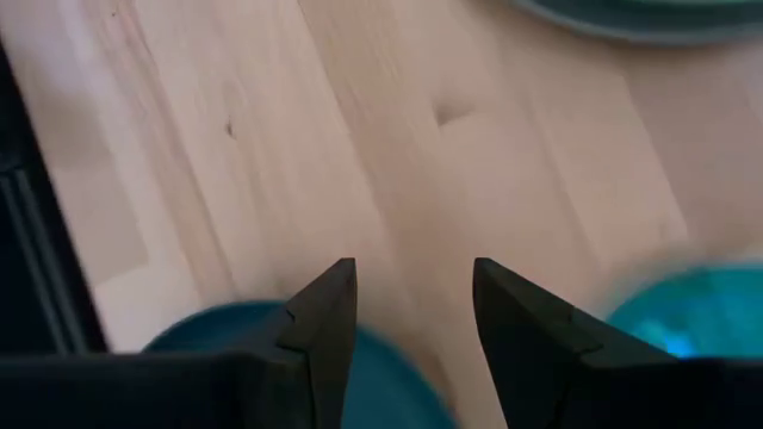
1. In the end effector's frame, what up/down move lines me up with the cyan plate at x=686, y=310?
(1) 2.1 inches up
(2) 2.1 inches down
2
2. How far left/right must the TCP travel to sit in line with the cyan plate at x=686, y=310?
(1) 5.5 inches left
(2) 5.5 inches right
2
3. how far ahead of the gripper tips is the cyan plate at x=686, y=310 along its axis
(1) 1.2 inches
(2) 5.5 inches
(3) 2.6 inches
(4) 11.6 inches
3
